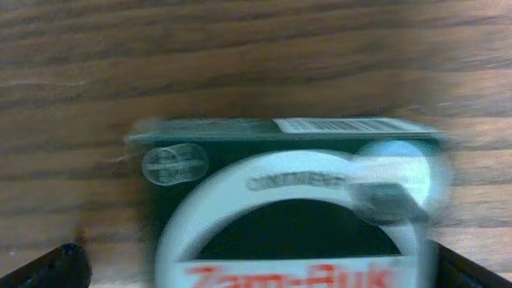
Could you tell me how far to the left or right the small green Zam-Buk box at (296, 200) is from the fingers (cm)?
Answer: Probably 1.2 cm right.
